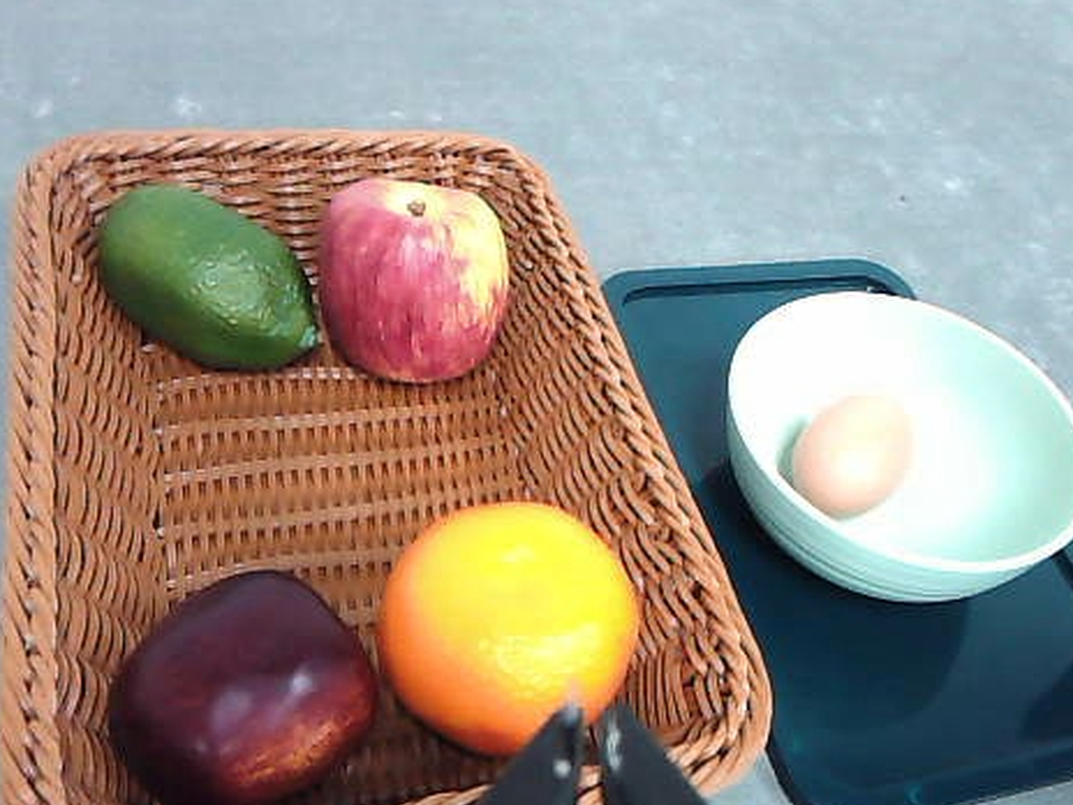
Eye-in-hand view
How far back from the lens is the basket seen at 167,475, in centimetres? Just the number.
37
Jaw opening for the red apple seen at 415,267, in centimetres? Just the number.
7
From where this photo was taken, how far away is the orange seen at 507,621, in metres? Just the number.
0.29
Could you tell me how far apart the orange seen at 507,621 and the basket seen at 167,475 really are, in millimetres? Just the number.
156
